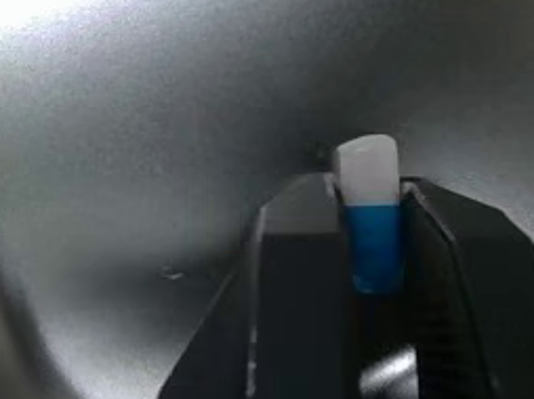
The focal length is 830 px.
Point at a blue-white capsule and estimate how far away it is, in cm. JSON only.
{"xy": [368, 202], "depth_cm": 10.2}
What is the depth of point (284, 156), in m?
0.109
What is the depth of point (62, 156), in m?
0.104
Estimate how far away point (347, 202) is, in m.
0.102
